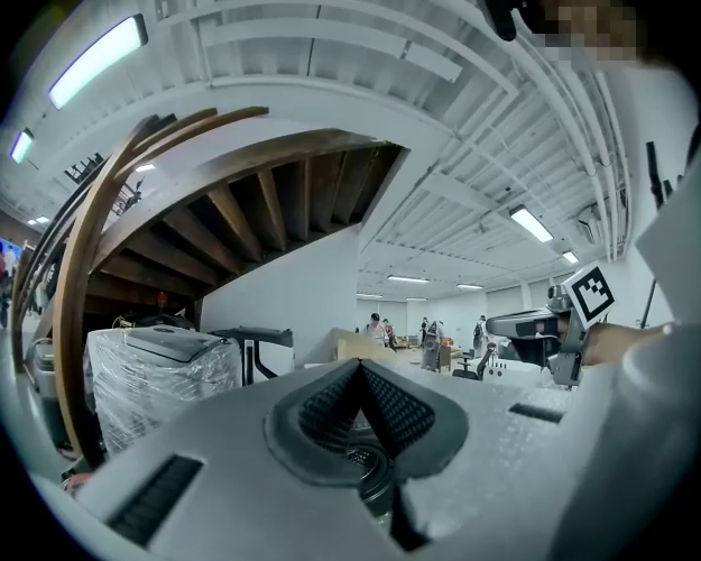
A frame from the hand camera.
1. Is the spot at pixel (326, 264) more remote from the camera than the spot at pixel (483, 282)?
no
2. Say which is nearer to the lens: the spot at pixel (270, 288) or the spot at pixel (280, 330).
Going with the spot at pixel (280, 330).
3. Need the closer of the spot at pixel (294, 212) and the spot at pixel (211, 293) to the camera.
It's the spot at pixel (294, 212).
